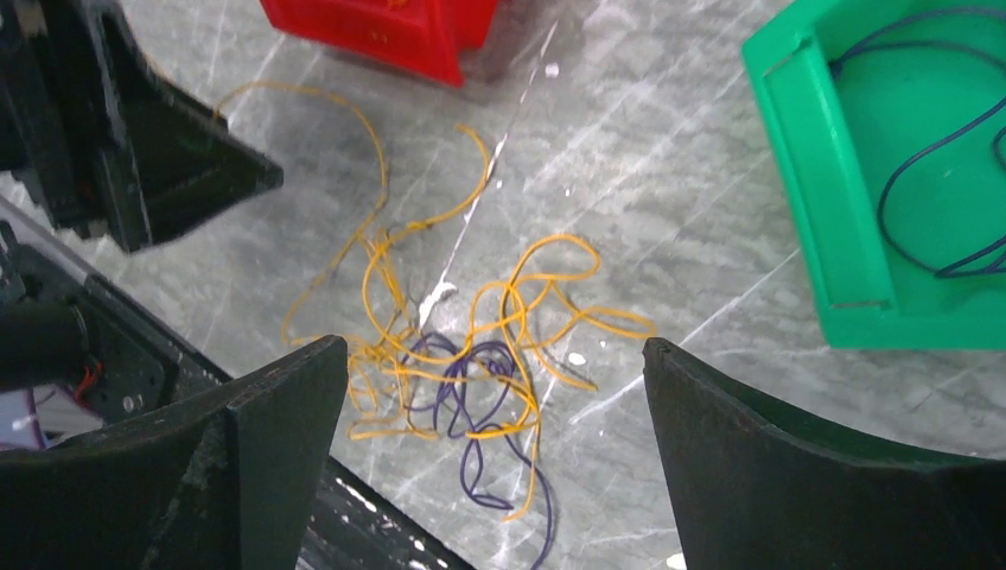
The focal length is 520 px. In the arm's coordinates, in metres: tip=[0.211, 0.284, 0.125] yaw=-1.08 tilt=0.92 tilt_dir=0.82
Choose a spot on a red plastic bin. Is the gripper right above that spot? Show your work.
Red plastic bin: pixel (407, 32)
Where the gripper would land: (589, 316)
Gap right in the picture: about -0.072 m
Gap up in the picture: about 0.130 m
Picture right, in the arm's axes = (cos(yaw), sin(yaw)) = (cos(-1.08), sin(-1.08)) = (0.471, -0.882)
Picture up, in the arm's axes = (-sin(yaw), cos(yaw)) = (0.882, 0.471)
Move = gap right * picture right + gap up * picture up = -0.072 * (0.471, -0.882) + 0.130 * (0.882, 0.471) = (0.081, 0.125) m
Target = tip + move = (0.211, 0.284) + (0.081, 0.125) = (0.292, 0.409) m
Length of the move = sqrt(0.081^2 + 0.125^2) = 0.149 m
Lined up (within 0.02 m)? 0.149 >= 0.02, so no
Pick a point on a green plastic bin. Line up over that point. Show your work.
Green plastic bin: pixel (829, 135)
Where the gripper would land: (589, 316)
Gap right in the picture: about 0.094 m
Gap up in the picture: about 0.069 m
Picture right, in the arm's axes = (cos(yaw), sin(yaw)) = (cos(-1.08), sin(-1.08)) = (0.471, -0.882)
Picture up, in the arm's axes = (-sin(yaw), cos(yaw)) = (0.882, 0.471)
Move = gap right * picture right + gap up * picture up = 0.094 * (0.471, -0.882) + 0.069 * (0.882, 0.471) = (0.105, -0.050) m
Target = tip + move = (0.211, 0.284) + (0.105, -0.050) = (0.316, 0.234) m
Length of the move = sqrt(0.105^2 + (-0.050)^2) = 0.116 m
Lined up to begin with (within 0.02 m)? 0.116 >= 0.02, so no
